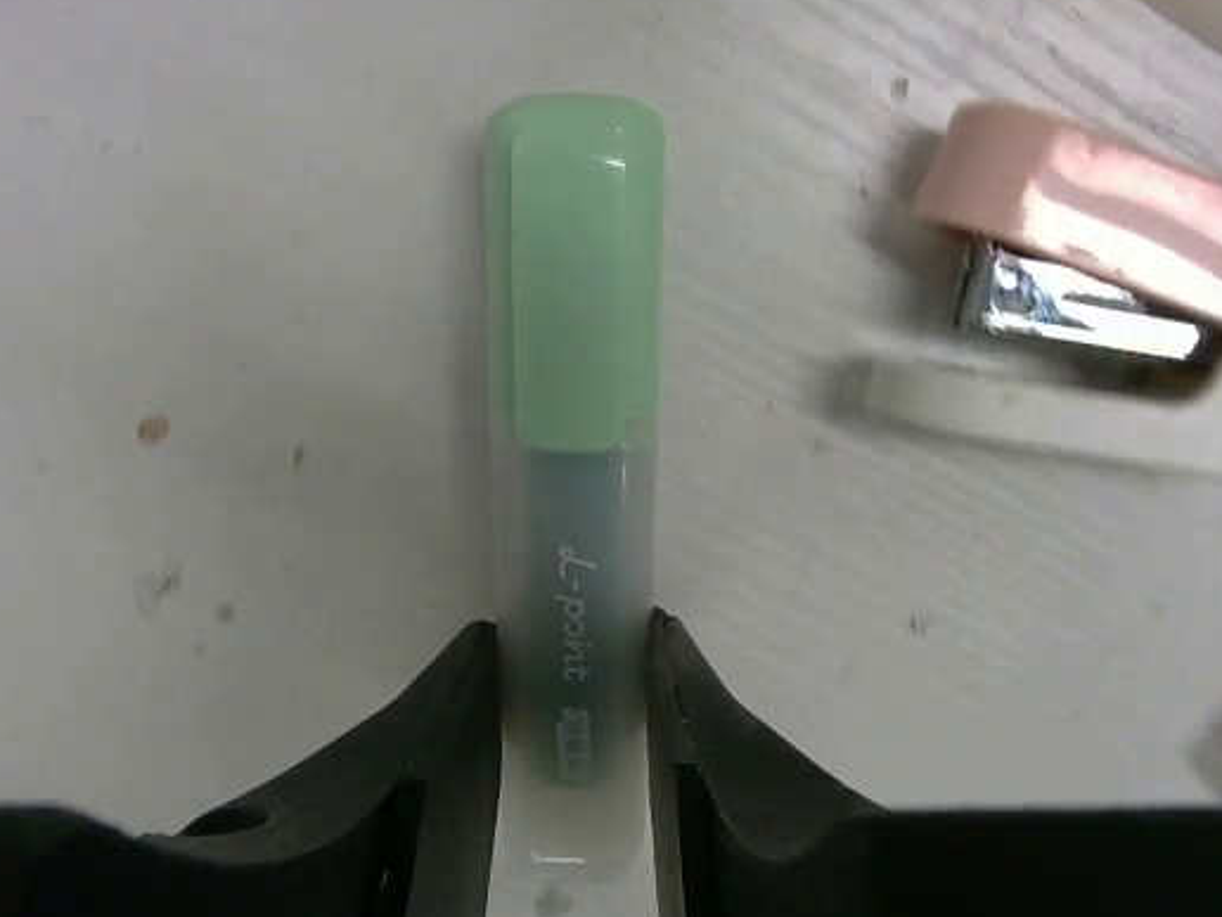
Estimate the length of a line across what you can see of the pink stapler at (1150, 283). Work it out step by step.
Physical size ≈ 3.7 cm
Edge pixels: (1107, 458), (1180, 164)
Size in the image = sqrt((1180 - 1107)^2 + (458 - 164)^2) = 303 px
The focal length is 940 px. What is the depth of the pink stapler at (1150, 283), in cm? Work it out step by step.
Distance = focal length * physical size / size in the image = 940 * 3.7 / 303 = 11.5 cm
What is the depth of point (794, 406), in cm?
14.5
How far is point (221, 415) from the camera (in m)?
0.150
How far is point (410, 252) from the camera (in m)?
0.141
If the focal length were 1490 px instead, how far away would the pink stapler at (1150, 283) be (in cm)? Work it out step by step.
Distance = focal length * physical size / size in the image = 1490 * 3.7 / 303 = 18.2 cm
